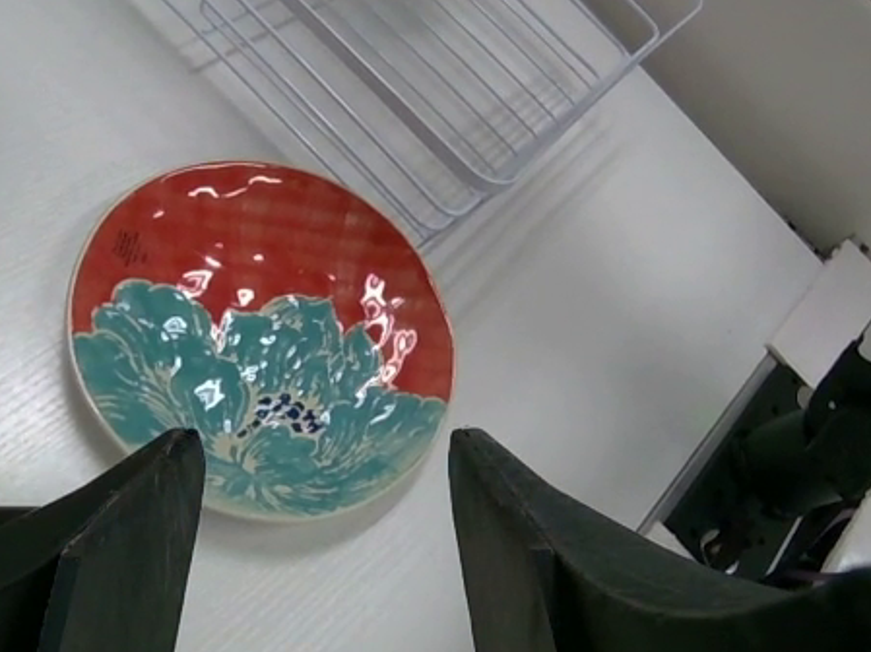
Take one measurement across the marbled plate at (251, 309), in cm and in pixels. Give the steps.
Actual span ≈ 21.2 cm
Edges: (101, 225), (425, 449)
Span in the image = √((425 - 101)² + (449 - 225)²) = 394 px
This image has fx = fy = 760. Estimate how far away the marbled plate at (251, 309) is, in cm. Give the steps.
Distance from the camera = focal length × actual span / span in the image = 760 × 21.2 / 394 = 40.9 cm
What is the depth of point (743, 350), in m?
0.592
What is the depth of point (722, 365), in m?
0.575
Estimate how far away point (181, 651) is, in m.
0.354
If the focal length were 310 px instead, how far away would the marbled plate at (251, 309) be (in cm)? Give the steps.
Distance from the camera = focal length × actual span / span in the image = 310 × 21.2 / 394 = 16.7 cm
